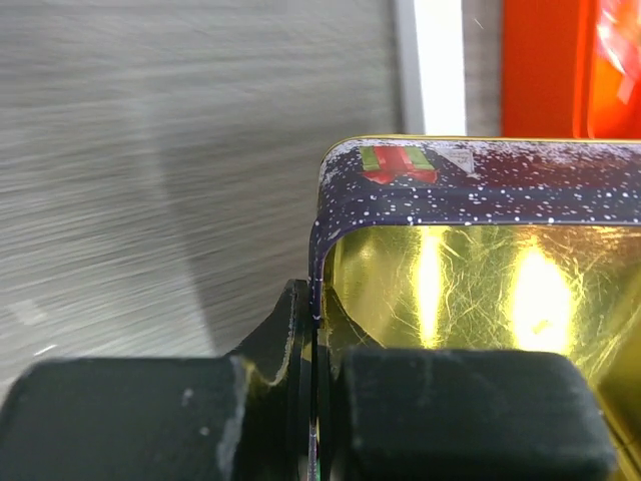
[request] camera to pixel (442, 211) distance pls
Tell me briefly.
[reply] Pixel (442, 211) appears at a camera distance of 0.090 m.
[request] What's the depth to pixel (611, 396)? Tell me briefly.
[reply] From the lens, pixel (611, 396) is about 0.196 m away.
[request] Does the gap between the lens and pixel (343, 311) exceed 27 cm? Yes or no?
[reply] no
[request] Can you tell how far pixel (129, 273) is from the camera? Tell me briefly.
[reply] The distance from the camera to pixel (129, 273) is 0.175 m.
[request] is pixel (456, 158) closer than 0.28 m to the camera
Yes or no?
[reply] yes
